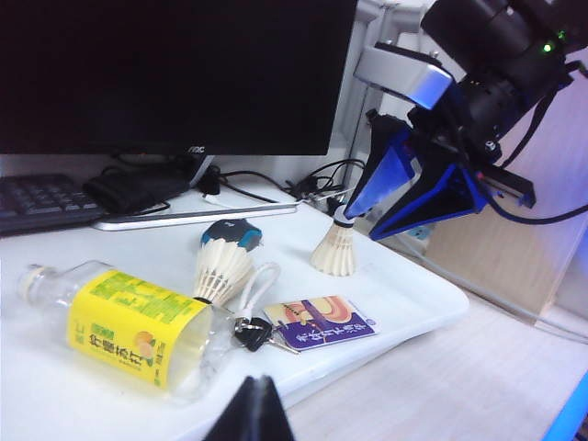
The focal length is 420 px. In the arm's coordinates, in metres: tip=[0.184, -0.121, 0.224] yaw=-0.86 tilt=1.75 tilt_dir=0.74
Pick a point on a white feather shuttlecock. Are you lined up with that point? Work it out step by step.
White feather shuttlecock: pixel (223, 262)
Going straight down, the gripper lands: below the picture
Error right in the picture ≈ -0.047 m
Error up in the picture ≈ 0.282 m
Picture right, in the arm's axes = (cos(yaw), sin(yaw)) = (cos(-0.86), sin(-0.86)) = (0.652, -0.758)
Picture up, in the arm's axes = (-sin(yaw), cos(yaw)) = (0.758, 0.652)
Move = error right · picture right + error up · picture up = -0.047 · (0.652, -0.758) + 0.282 · (0.758, 0.652) = (0.183, 0.219) m
Target = tip + move = (0.184, -0.121) + (0.183, 0.219) = (0.367, 0.098) m
Length of the move = √(0.183² + 0.219²) = 0.285 m
Lined up (within 0.02 m)? 0.285 ≥ 0.02, so no
